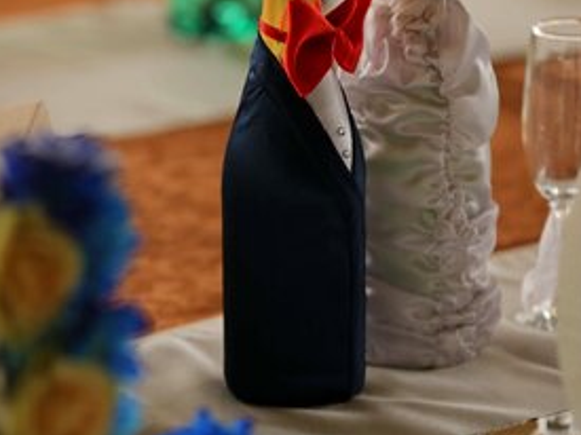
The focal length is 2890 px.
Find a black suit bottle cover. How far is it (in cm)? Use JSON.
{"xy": [294, 178], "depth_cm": 160.6}
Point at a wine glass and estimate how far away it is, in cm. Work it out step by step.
Pixel: (560, 134)
Opposite edges: (535, 326), (577, 17)
Size in pixels = √((577 - 535)² + (326 - 17)²) = 312 px
Physical size ≈ 18.8 cm
Distance from the camera = focal length · physical size / size in pixels = 2890 · 18.8 / 312 = 174.1 cm
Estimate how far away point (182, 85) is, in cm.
231.8
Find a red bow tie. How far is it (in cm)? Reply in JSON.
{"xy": [322, 36], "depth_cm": 160.4}
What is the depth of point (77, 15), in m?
2.530
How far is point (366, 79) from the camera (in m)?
1.680
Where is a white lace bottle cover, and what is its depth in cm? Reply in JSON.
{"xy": [427, 159], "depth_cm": 166.8}
